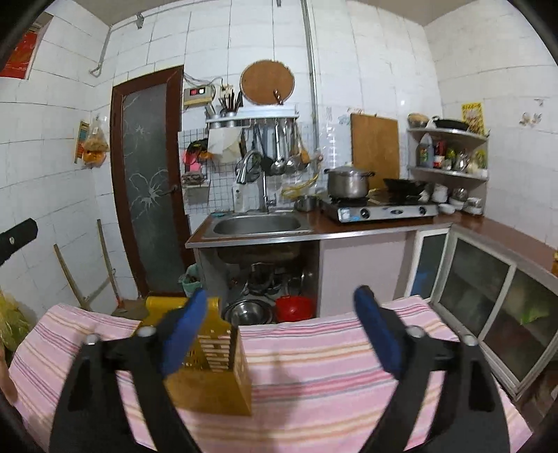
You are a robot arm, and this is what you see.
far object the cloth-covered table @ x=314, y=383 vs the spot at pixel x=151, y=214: spot at pixel x=151, y=214
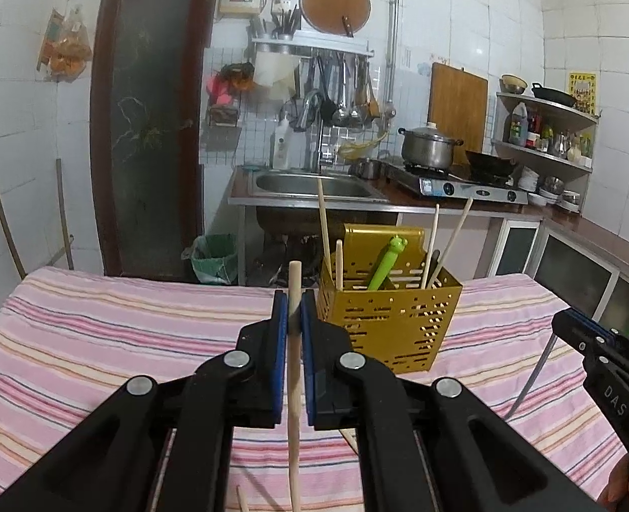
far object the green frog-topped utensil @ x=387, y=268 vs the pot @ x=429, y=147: pot
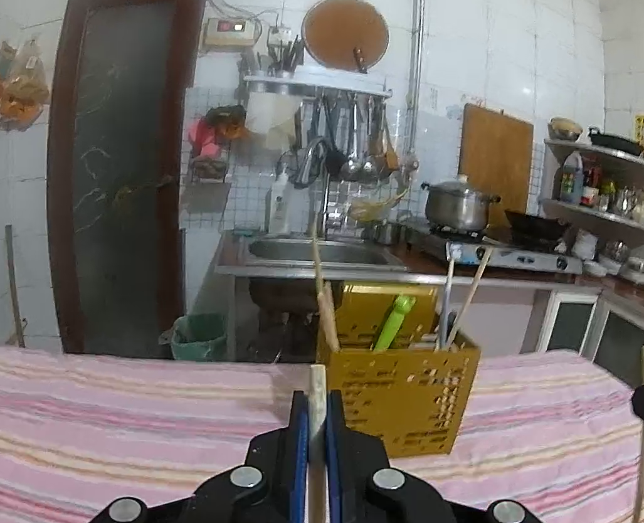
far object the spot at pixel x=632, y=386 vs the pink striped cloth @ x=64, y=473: spot at pixel x=632, y=386
